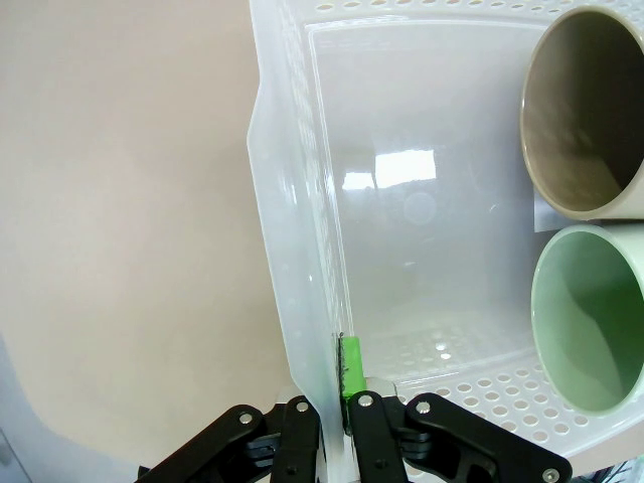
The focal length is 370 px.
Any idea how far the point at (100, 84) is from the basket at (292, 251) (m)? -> The distance is about 0.232 m.
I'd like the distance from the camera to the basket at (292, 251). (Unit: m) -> Close to 0.097 m.
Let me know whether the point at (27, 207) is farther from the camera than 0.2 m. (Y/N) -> Y
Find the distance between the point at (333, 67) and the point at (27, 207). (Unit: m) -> About 0.293 m apart.
